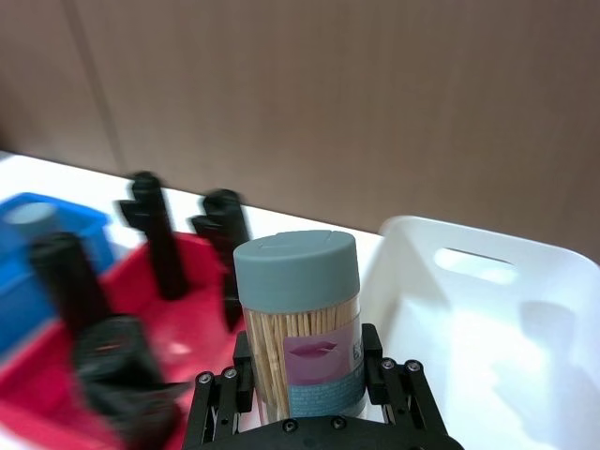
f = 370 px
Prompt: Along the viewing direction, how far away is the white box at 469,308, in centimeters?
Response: about 41.9 centimeters

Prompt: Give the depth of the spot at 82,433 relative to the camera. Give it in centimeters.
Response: about 33.1 centimeters

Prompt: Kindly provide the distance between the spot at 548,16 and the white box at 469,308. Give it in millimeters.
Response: about 305 millimeters

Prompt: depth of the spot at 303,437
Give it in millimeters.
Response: about 106 millimeters

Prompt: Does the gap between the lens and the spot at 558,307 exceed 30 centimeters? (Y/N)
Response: Y

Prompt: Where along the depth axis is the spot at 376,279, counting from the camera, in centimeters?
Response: about 37.9 centimeters

